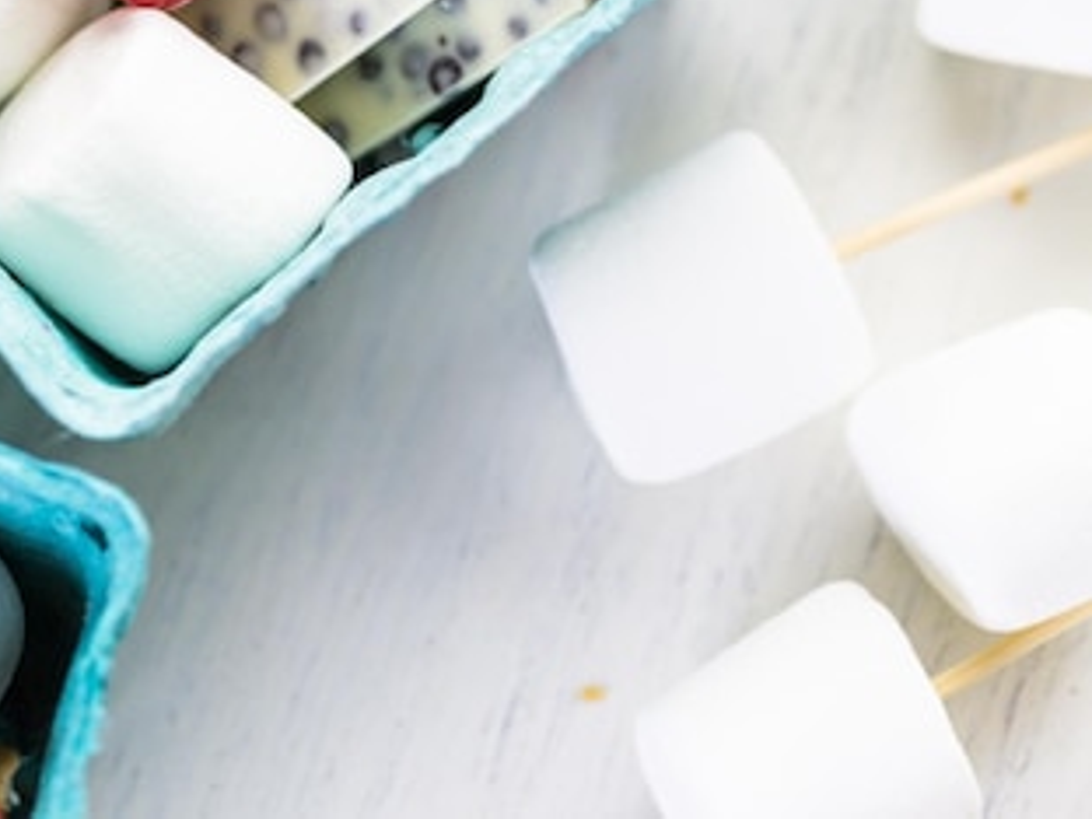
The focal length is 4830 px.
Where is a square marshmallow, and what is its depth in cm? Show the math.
Position in the image: (701, 313)
Edges: (621, 474), (778, 159)
Span in the image = sqrt((778 - 621)^2 + (474 - 159)^2) = 352 px
Physical span ≈ 3.8 cm
Distance from the camera = focal length * physical span / span in the image = 4830 * 3.8 / 352 = 52.1 cm
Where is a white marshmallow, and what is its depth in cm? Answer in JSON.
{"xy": [148, 183], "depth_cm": 49.5}
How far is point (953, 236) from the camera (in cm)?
54.7
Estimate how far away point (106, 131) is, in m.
0.494
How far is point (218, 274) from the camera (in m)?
0.498
